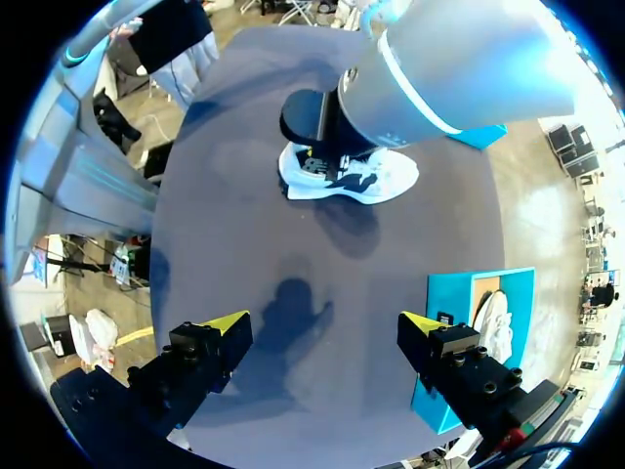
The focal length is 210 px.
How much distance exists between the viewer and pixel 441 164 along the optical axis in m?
0.470

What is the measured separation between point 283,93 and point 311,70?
0.451 ft

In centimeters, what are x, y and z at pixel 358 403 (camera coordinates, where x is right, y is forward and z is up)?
(7.6, 36.5, -37.9)

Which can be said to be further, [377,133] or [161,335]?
[161,335]

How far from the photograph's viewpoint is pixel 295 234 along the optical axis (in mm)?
399

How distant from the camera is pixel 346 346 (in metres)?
0.382

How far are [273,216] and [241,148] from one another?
0.609 ft

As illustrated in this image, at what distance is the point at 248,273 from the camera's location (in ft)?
1.238

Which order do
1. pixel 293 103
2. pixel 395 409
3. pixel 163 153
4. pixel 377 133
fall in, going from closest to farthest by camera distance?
pixel 377 133, pixel 293 103, pixel 395 409, pixel 163 153

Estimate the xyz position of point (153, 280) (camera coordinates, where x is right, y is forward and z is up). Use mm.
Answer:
(-395, 342, -93)

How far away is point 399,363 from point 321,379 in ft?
0.592

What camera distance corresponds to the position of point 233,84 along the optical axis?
0.429m

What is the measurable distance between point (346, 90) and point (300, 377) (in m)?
0.474

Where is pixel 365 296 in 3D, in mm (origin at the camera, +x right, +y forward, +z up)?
(80, 400, -114)

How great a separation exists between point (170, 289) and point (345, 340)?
0.394m

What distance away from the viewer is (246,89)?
43.1 centimetres

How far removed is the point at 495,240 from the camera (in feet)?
1.537

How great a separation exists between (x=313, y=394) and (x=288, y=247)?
32.7 cm

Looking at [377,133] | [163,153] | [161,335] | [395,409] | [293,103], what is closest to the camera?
[377,133]

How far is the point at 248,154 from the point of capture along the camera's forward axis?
407 millimetres

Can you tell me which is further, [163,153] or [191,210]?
[163,153]

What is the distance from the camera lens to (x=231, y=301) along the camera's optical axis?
365 millimetres

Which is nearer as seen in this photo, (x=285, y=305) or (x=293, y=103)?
(x=293, y=103)
